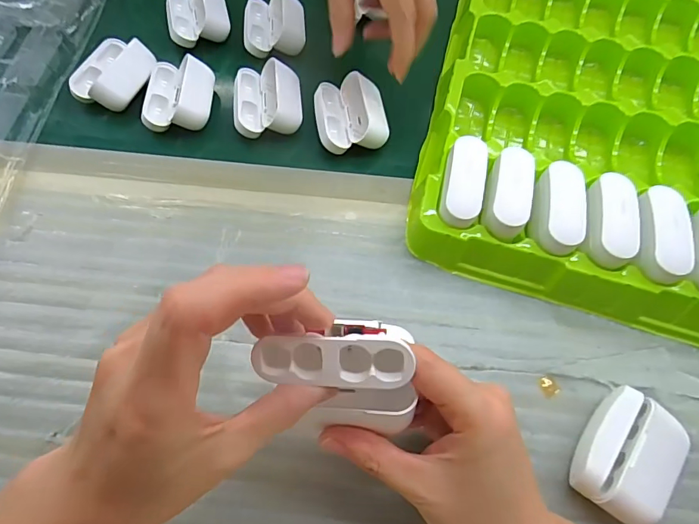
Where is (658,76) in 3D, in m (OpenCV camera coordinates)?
(0.254, -0.153, 0.386)

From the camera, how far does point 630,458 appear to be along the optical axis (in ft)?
0.780

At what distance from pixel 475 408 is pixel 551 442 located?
0.102 meters

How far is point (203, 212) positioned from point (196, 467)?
0.651 feet

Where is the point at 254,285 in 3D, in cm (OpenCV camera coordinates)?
(-2.8, 0.7, 12.6)

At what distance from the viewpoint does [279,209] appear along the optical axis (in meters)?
0.314

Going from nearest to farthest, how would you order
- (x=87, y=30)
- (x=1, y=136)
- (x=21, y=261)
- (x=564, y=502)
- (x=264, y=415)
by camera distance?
(x=264, y=415), (x=564, y=502), (x=21, y=261), (x=1, y=136), (x=87, y=30)

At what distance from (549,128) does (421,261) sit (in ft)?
0.539

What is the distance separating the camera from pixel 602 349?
0.939 ft

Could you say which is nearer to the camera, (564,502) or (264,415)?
(264,415)

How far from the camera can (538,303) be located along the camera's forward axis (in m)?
0.297

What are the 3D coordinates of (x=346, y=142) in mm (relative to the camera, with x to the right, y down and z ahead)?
(-3, -93, 342)

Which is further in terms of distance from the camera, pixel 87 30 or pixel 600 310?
pixel 87 30

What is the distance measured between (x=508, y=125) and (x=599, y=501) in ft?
0.871

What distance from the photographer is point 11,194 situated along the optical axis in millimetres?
298

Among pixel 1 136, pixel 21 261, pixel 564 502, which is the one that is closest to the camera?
pixel 564 502

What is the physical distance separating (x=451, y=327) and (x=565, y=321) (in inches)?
2.90

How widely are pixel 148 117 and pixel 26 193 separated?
10.6cm

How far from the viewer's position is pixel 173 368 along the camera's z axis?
0.120 m

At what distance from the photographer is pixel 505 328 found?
0.288 metres

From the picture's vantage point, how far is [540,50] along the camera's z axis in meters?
0.390

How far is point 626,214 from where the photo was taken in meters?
0.283

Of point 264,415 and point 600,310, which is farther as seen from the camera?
point 600,310
